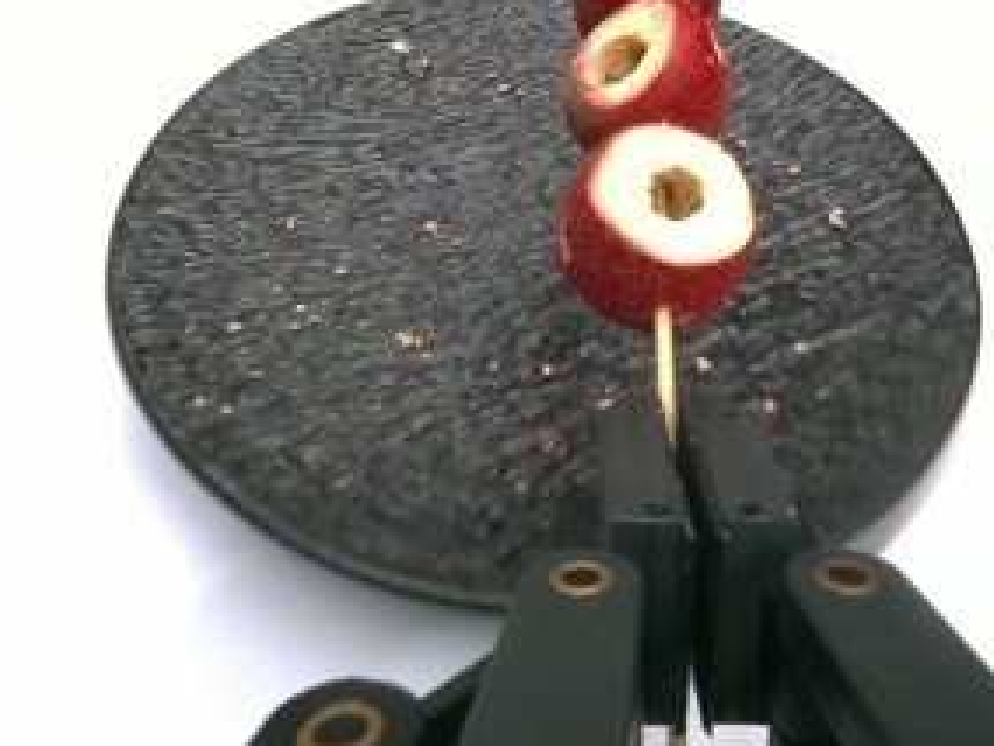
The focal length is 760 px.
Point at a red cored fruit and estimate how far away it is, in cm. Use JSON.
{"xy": [659, 208], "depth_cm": 9.7}
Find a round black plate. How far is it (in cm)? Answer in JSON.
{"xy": [376, 369], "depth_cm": 17.0}
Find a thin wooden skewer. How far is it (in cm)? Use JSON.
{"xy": [659, 316], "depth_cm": 9.9}
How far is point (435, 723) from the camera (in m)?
0.065
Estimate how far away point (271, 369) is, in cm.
16.3
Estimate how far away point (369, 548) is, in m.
0.137
